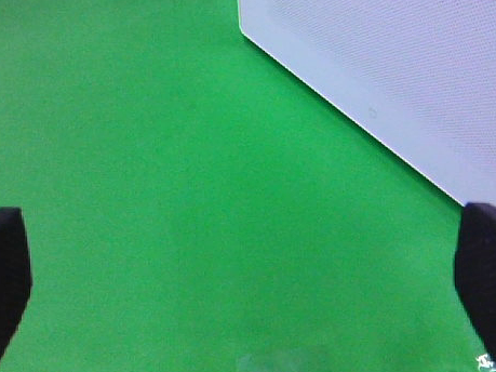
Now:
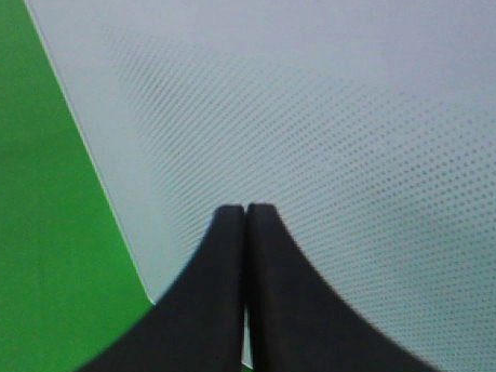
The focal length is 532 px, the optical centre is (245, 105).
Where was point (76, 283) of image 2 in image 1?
[195, 16]
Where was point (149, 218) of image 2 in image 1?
out of view
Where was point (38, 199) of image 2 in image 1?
out of view
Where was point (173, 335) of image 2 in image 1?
on the gripper
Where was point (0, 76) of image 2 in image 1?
out of view
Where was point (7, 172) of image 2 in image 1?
out of view
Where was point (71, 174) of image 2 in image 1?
out of view
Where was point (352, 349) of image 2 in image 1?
on the gripper
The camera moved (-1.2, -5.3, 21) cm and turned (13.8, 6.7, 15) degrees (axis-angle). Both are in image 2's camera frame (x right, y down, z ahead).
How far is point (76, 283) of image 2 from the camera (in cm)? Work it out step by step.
In image 1: (195, 16)
Lens distortion: small
Corrected for the turn = (195, 16) rotated by (-13.8, -6.7, -15) degrees = (127, 168)
Shift in y = 168 - 283 = -115 px
Pixels from centre = 168 - 105 = 63 px
Depth = (focal length × move down - pixels from centre × move ahead) / shift = (532 × (-5.3) - 63 × 21) / (-115) = (-2819.6 - 1323) / (-115) = -4142.6 / (-115) = 36.0 cm
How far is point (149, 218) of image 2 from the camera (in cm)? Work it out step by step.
In image 1: out of view, so can't triangulate
Depth by eye ≈ 24.5 cm
